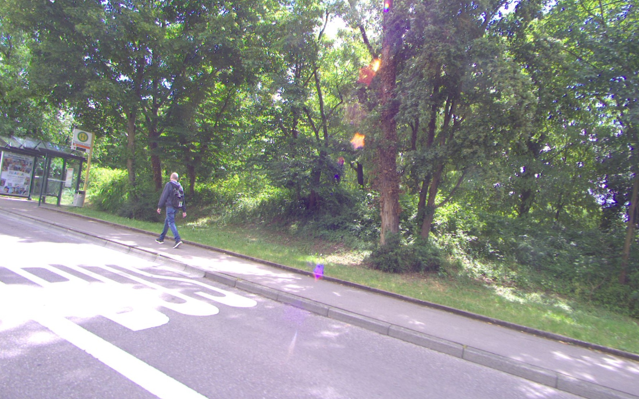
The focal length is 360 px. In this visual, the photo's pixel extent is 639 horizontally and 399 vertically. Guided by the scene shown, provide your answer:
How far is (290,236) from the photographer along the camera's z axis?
14.1 meters

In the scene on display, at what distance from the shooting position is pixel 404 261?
32.0ft

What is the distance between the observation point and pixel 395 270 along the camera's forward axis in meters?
9.62

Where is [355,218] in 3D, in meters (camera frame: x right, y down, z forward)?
(1.45, 0.75, 14.52)

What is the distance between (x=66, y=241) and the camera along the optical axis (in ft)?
28.9

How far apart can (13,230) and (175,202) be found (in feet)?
14.2

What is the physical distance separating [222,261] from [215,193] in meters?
13.1

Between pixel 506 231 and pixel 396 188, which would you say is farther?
pixel 506 231

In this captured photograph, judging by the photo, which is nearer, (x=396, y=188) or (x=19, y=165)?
(x=396, y=188)

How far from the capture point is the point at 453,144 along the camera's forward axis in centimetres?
878

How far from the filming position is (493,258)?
11.6 meters

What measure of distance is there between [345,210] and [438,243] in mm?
4635

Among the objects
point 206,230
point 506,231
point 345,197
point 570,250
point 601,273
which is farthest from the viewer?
point 345,197

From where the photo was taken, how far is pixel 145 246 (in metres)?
8.65

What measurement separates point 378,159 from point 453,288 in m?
4.17

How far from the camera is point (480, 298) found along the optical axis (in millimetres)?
7718

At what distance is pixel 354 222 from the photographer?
46.9 feet

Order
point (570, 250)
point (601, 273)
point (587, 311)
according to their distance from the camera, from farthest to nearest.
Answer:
1. point (570, 250)
2. point (601, 273)
3. point (587, 311)

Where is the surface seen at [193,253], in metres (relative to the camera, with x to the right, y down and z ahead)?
(-3.09, 1.28, 8.70)

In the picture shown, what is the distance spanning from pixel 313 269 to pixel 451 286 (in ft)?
12.3

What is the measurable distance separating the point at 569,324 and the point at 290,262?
19.2 feet

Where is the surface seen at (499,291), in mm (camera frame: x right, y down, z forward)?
(4908, 2415, 9554)
